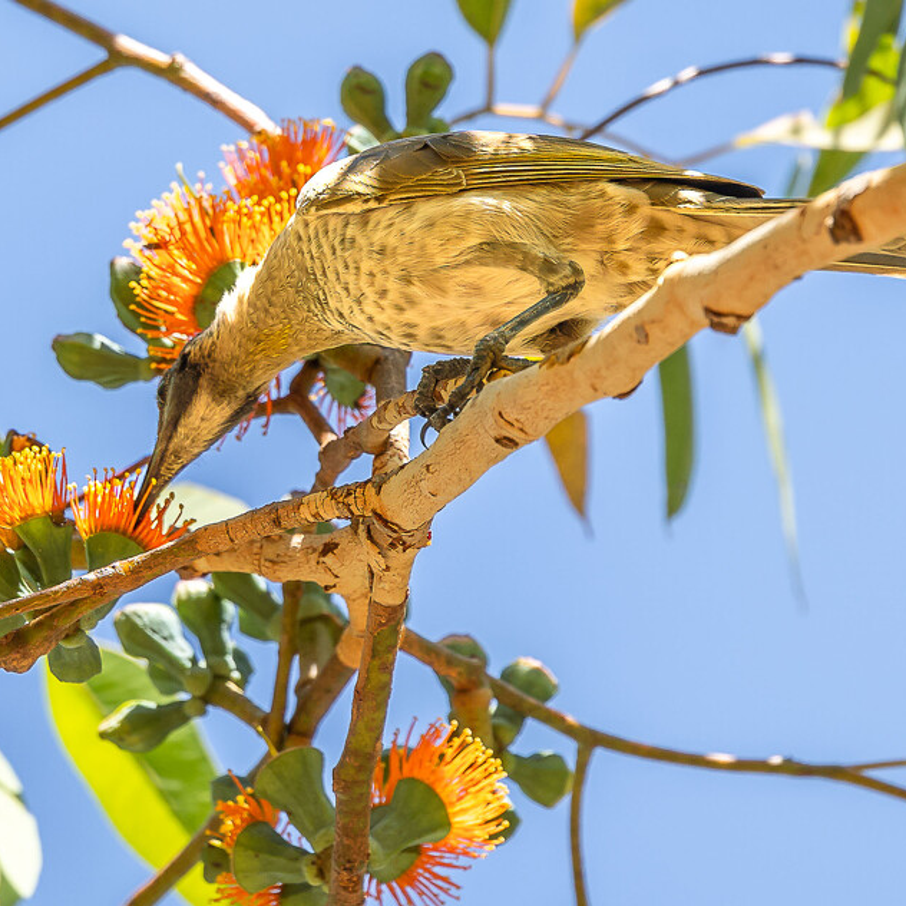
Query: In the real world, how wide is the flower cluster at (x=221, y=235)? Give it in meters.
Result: About 0.082 meters, judging by the image.
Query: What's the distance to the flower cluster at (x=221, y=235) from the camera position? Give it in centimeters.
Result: Around 54.9 centimeters.
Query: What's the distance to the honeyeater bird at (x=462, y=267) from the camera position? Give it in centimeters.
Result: Approximately 49.9 centimeters.
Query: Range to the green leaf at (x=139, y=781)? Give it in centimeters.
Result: 64.6 centimeters from the camera.
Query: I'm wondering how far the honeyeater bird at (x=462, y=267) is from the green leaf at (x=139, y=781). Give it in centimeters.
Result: Roughly 23.3 centimeters in a straight line.
